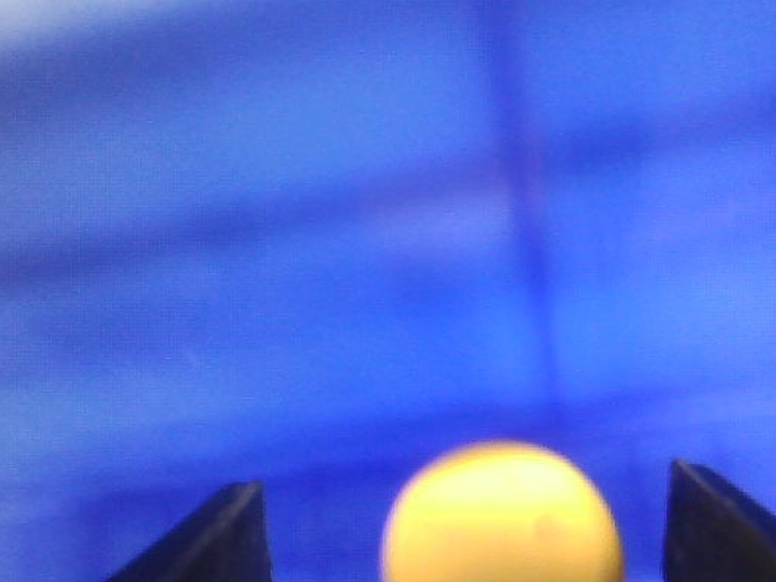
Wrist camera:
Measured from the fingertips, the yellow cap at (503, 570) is 1.1 cm away.
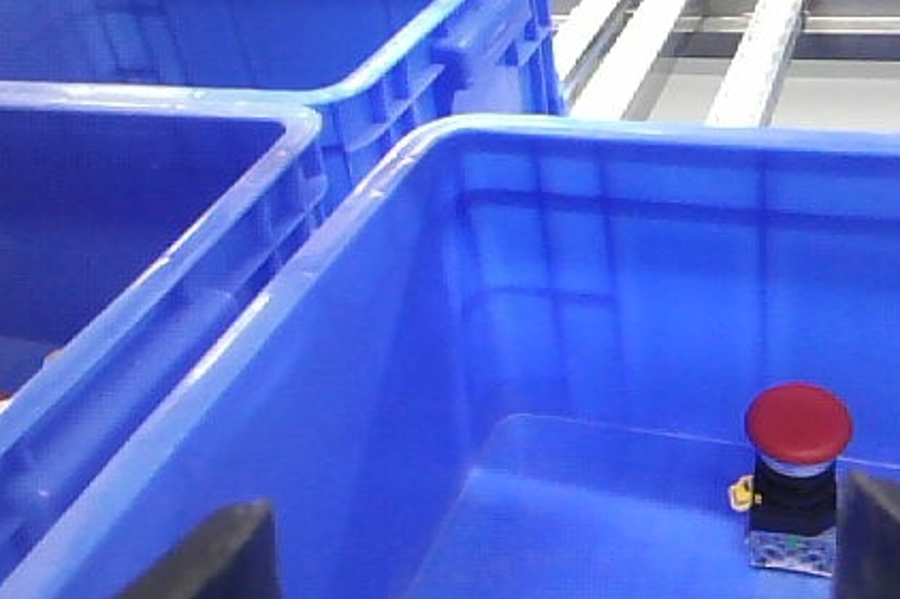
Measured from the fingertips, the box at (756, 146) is 28.4 cm away.
